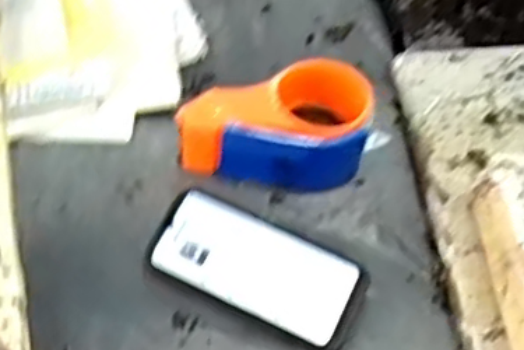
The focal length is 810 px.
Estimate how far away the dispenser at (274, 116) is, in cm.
67.1
